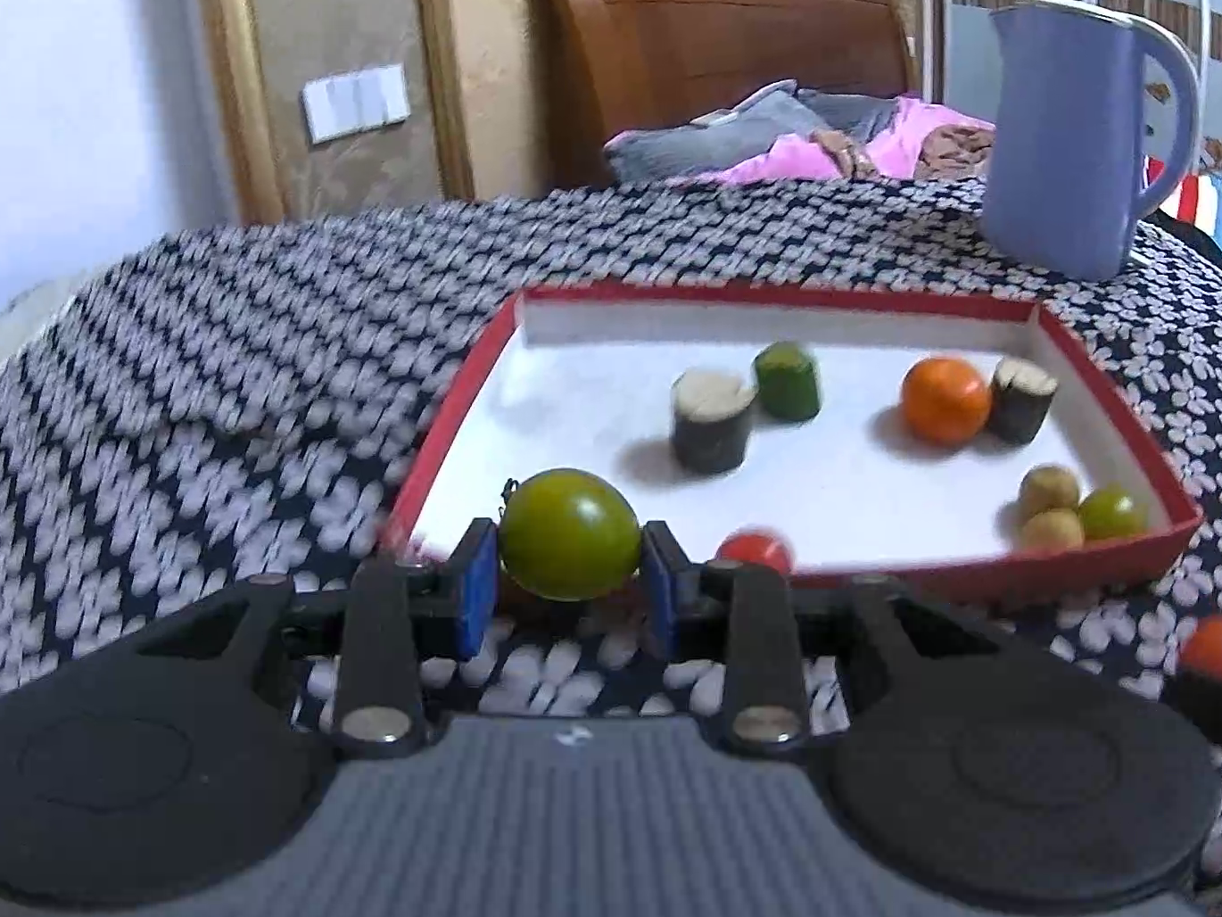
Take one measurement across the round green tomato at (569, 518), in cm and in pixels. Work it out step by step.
True size ≈ 2.9 cm
Edge pixels: (569, 468), (569, 600)
Apparent size = 600 − 468 = 132 px
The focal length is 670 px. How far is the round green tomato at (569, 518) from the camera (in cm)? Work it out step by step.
Depth = focal length × true size / apparent size = 670 × 2.9 / 132 = 14.7 cm
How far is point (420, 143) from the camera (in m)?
1.028
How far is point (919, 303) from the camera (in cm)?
33.4
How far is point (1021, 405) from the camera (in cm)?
25.7
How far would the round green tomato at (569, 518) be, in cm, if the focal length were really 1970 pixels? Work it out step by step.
Depth = focal length × true size / apparent size = 1970 × 2.9 / 132 = 43.3 cm
